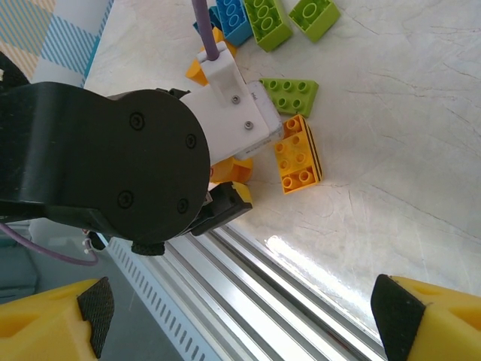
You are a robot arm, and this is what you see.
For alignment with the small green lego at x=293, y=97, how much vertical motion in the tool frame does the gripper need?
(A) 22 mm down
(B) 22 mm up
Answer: (B)
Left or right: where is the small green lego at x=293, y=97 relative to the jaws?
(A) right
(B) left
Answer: (A)
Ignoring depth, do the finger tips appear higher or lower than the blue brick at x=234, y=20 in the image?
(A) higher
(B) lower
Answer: (B)
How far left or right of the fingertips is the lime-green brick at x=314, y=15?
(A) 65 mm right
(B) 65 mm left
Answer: (A)
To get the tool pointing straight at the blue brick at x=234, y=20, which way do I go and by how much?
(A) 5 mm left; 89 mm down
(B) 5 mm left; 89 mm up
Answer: (B)
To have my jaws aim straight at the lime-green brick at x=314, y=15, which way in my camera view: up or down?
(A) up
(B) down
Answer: (A)
